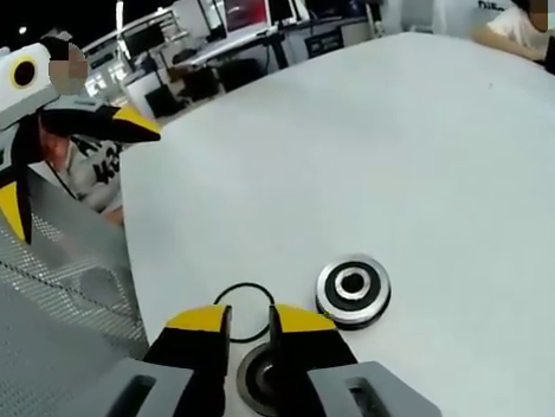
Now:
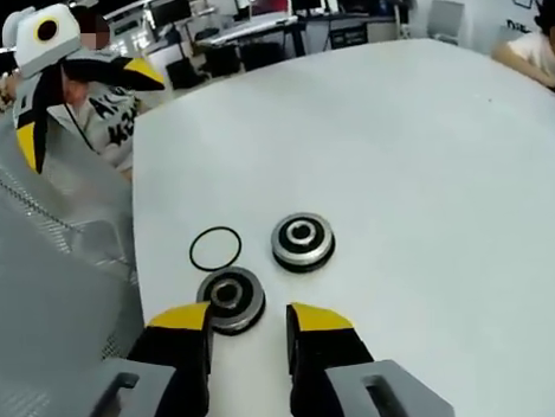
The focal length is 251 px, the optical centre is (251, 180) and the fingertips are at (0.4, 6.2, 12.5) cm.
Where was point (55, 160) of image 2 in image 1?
[39, 220]
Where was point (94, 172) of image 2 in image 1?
[79, 223]
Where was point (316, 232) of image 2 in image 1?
[368, 278]
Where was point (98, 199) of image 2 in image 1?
[87, 252]
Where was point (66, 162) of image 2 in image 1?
[50, 219]
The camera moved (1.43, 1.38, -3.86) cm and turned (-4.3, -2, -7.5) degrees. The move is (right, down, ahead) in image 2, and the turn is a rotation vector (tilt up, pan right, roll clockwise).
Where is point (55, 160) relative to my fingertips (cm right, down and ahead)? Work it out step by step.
Match in image 1: (39, 220)
Lens distortion: large, but it mostly cancels out here
Without the rotation = (39, 220) rotated by (4.3, 2, 7.5) degrees = (53, 174)
Disparity in y = 174 − 160 = 14 px
Pixels from centre = 174 − 180 = -6 px
Depth = (focal length × move down − pixels from centre × move ahead) / disparity = (251 × 1.38 − (-6) × (-3.86)) / 14 = (346.38 − 23.16) / 14 = 323.22 / 14 = 23.1 cm
Right of the camera ≈ -23.4 cm
Down from the camera ≈ -2.4 cm
From the fingertips = (right, down, depth) − fingertips = (-23.4, -2.4, 23.1) − (0.4, 6.2, 12.5) = (-23.8, -8.6, 10.6) cm
Is that point where the fingertips would close? no
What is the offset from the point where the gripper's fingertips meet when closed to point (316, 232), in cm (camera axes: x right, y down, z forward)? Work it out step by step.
Match in image 1: (368, 278)
Lens distortion: too large to triangulate
Estimated depth ≈ 16.1 cm
Right of the camera ≈ 4.4 cm
Down from the camera ≈ 3.5 cm
From the fingertips = (right, down, depth) − fingertips = (4.4, 3.5, 16.1) − (0.4, 6.2, 12.5) = (4.0, -2.7, 3.6) cm
Is that point where the fingertips would close? no
